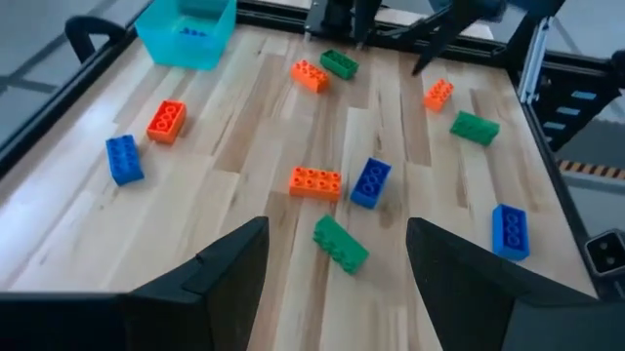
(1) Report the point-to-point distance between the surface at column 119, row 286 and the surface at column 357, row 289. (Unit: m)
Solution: about 0.245 m
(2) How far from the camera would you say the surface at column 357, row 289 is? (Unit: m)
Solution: about 0.340 m
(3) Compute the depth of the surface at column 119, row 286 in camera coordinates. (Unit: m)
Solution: about 0.317 m
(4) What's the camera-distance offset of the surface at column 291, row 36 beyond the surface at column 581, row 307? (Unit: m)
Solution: about 0.583 m
